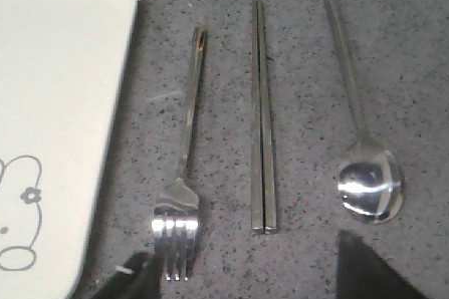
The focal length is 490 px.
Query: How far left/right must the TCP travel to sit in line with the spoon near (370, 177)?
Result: right by 2.8 in
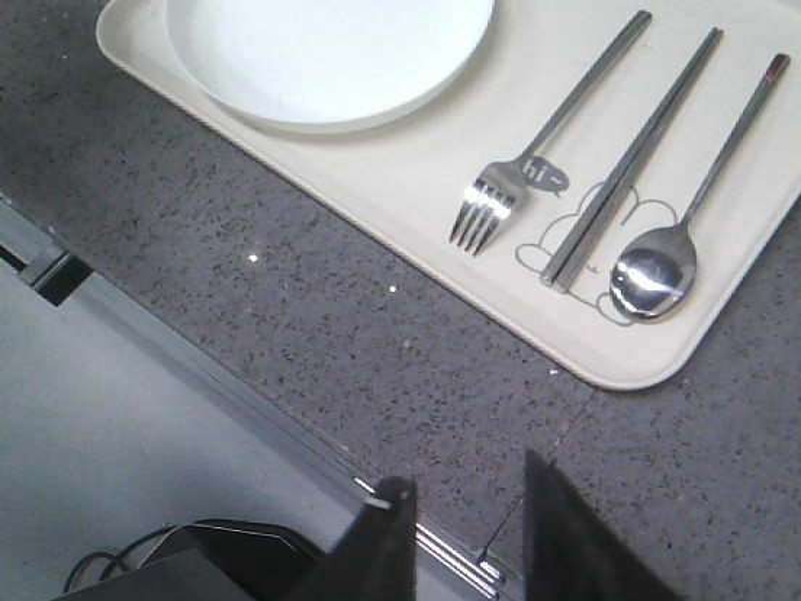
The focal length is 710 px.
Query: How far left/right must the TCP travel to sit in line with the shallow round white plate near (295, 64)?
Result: left by 3.9 in
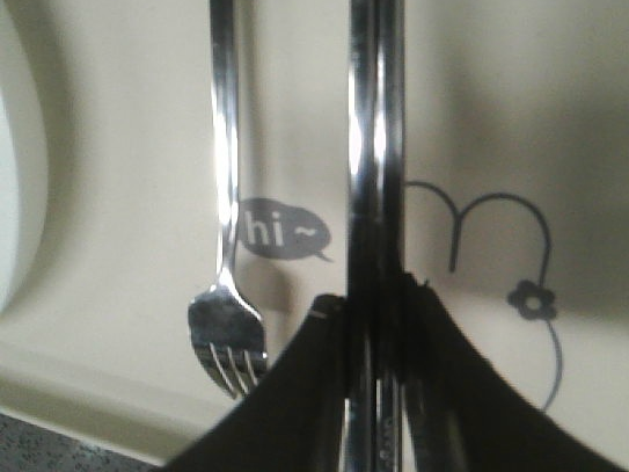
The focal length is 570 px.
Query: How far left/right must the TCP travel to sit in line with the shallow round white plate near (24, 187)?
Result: left by 4.0 in
